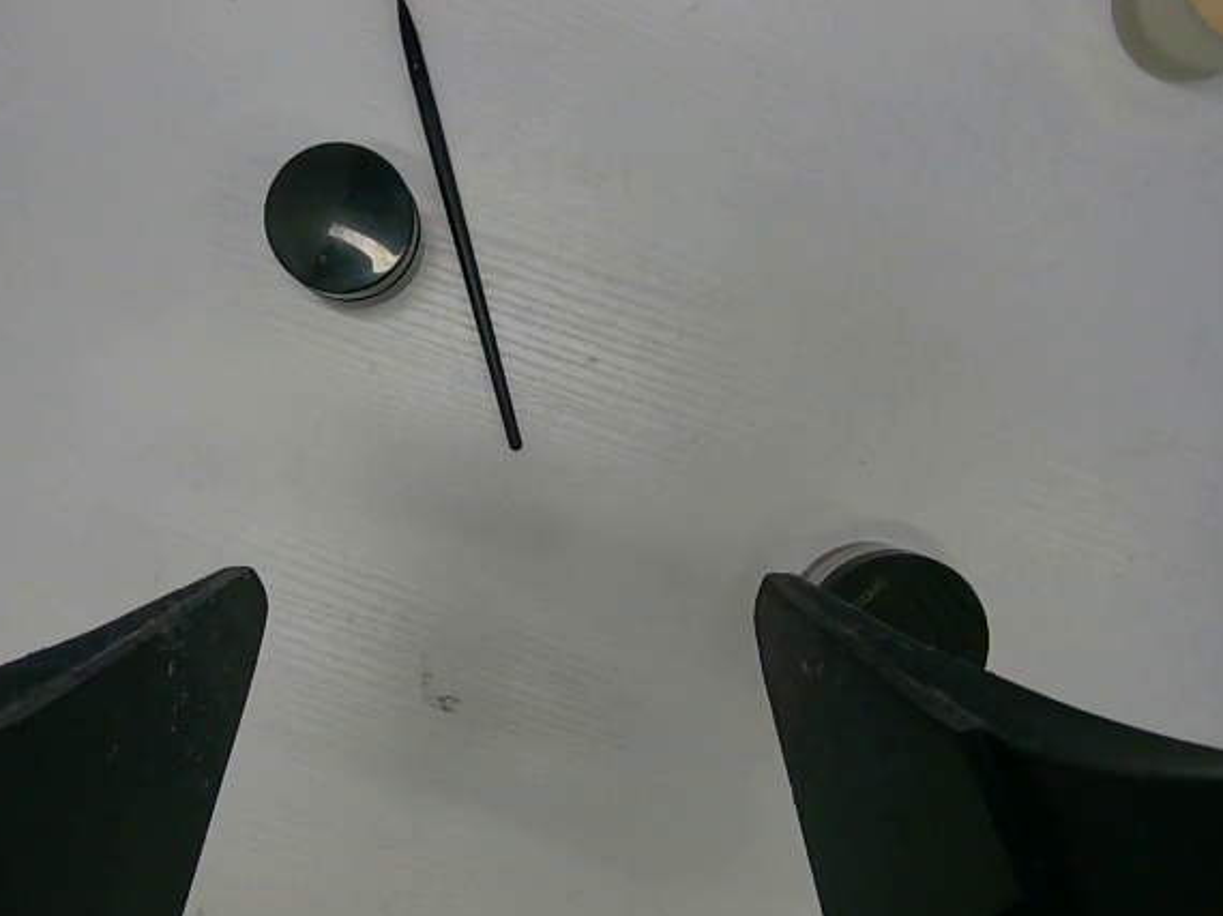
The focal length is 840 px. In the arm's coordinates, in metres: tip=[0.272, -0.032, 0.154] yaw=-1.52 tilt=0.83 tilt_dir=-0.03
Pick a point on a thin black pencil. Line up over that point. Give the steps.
Thin black pencil: pixel (417, 69)
Spot straight below the gripper: (491, 518)
Gap right in the picture ≈ -0.023 m
Gap up in the picture ≈ 0.148 m
Picture right, in the arm's axes = (cos(yaw), sin(yaw)) = (cos(-1.52), sin(-1.52)) = (0.051, -0.999)
Picture up, in the arm's axes = (-sin(yaw), cos(yaw)) = (0.999, 0.051)
Move = gap right × picture right + gap up × picture up = -0.023 × (0.051, -0.999) + 0.148 × (0.999, 0.051) = (0.147, 0.031) m
New position = tip + move = (0.272, -0.032) + (0.147, 0.031) = (0.419, -0.001) m
Length of the move = √(0.147² + 0.031²) = 0.150 m
Lined up before the move (within 0.02 m)? 0.150 ≥ 0.02, so no
